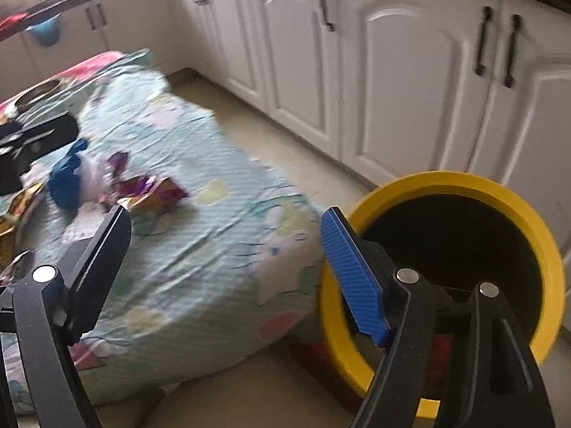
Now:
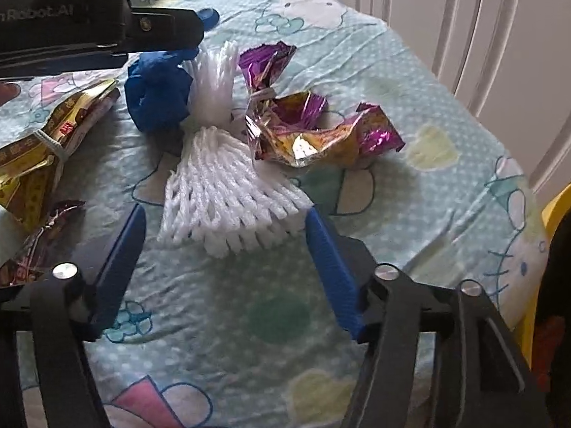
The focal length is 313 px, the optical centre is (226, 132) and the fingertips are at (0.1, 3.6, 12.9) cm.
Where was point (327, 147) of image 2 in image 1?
[136, 203]
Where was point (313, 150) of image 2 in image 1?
[131, 205]
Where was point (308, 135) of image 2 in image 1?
[133, 198]
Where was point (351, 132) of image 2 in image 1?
[151, 193]
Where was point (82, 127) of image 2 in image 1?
[29, 209]
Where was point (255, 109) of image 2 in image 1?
[111, 189]
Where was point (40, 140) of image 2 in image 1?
[6, 218]
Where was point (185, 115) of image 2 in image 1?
[77, 197]
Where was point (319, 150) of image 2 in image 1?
[132, 205]
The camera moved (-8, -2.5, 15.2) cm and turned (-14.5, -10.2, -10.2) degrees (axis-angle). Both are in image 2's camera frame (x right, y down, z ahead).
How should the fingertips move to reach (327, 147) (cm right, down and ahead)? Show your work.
Same point in image 1: (136, 203)
Lens distortion: too large to triangulate
Depth by eye ~ 13.8 cm
Right of the camera ~ 4.6 cm
Down from the camera ~ 0.7 cm
From the fingertips = (right, down, depth) - fingertips = (4.6, 0.7, 13.8) - (0.1, 3.6, 12.9) = (4.5, -2.9, 0.9) cm
Would closing now pinch that exact spot? no
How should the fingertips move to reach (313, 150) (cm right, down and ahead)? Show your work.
Same point in image 1: (131, 205)
Lens distortion: too large to triangulate
Depth by eye ~ 14.0 cm
Right of the camera ~ 4.1 cm
Down from the camera ~ 0.8 cm
From the fingertips = (right, down, depth) - fingertips = (4.1, 0.8, 14.0) - (0.1, 3.6, 12.9) = (4.0, -2.8, 1.1) cm
Would closing now pinch that exact spot? no
